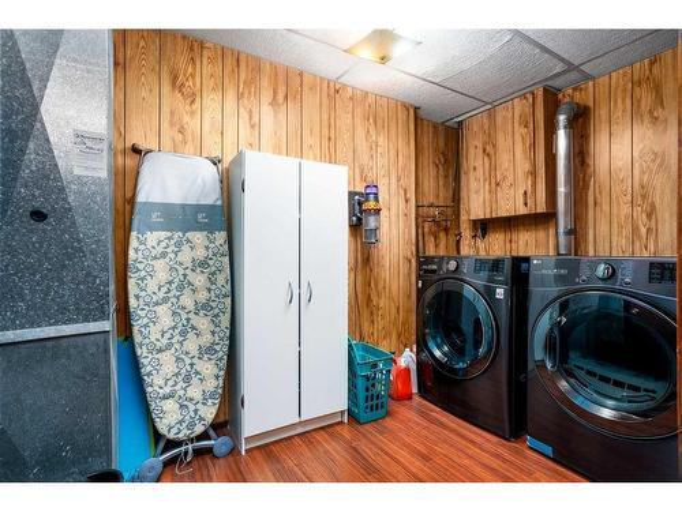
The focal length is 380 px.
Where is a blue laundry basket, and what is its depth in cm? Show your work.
Pixel: (367, 382)
Endpoints: (366, 344), (368, 421)
Apparent size = √((368 − 366)² + (421 − 344)²) = 77 px
Physical size ≈ 40.2 cm
Distance from the camera = focal length × physical size ÷ apparent size = 380 × 40.2 ÷ 77 = 198.4 cm
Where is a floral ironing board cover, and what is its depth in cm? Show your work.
Pixel: (180, 292)
Endpoints: (175, 156), (183, 439)
Apparent size = √((183 − 175)² + (439 − 156)²) = 283 px
Physical size ≈ 123.5 cm
Distance from the camera = focal length × physical size ÷ apparent size = 380 × 123.5 ÷ 283 = 165.8 cm
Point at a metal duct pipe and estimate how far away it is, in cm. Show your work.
Pixel: (565, 177)
Endpoints: (565, 102), (565, 254)
Apparent size = 254 − 102 = 152 px
Physical size ≈ 83.5 cm
Distance from the camera = focal length × physical size ÷ apparent size = 380 × 83.5 ÷ 152 = 208.8 cm
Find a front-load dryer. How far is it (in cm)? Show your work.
Pixel: (604, 364)
Endpoints: (594, 258), (615, 478)
Apparent size = √((615 − 594)² + (478 − 258)²) = 221 px
Physical size ≈ 86.5 cm
Distance from the camera = focal length × physical size ÷ apparent size = 380 × 86.5 ÷ 221 = 148.7 cm
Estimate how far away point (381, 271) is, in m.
2.37
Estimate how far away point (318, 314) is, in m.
1.86
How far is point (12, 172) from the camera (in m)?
1.10
